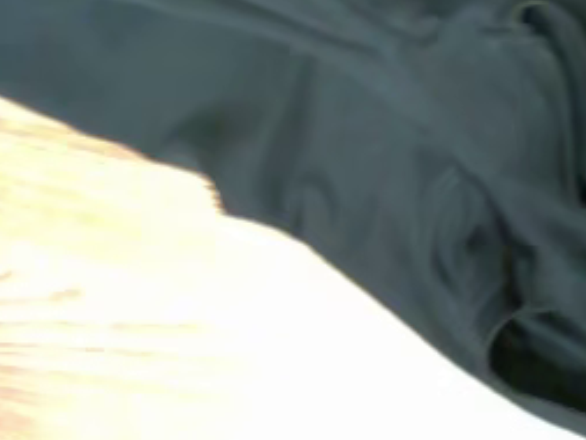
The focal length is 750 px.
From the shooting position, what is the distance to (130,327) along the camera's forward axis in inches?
17.30

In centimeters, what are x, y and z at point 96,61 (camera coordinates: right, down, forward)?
(-9.4, -7.8, 39.2)

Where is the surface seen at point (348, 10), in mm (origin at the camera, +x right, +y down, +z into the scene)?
(25, -90, 323)

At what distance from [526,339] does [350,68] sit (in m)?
0.14

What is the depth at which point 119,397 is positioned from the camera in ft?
1.51

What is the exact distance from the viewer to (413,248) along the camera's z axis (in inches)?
13.24

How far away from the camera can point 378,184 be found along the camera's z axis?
34.2 cm

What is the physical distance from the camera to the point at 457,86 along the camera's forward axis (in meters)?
0.29

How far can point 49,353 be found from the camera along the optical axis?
0.47m

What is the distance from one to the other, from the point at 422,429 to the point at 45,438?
254 mm

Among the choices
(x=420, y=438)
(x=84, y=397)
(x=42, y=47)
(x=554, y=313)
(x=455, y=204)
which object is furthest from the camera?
(x=84, y=397)

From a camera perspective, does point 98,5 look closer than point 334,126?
No

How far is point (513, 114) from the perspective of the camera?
11.05 inches

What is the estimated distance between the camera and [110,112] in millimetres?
397

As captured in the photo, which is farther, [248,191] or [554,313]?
[248,191]

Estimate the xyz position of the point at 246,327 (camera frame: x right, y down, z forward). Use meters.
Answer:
(-0.022, 0.056, 0.402)

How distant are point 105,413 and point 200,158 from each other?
183 millimetres

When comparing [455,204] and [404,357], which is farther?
[404,357]

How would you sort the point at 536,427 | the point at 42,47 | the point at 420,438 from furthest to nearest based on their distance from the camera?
the point at 42,47 → the point at 420,438 → the point at 536,427

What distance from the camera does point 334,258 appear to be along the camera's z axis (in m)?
0.36

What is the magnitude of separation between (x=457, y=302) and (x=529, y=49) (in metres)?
0.11

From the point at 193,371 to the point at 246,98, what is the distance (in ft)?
0.52

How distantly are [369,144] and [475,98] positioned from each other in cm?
6.2
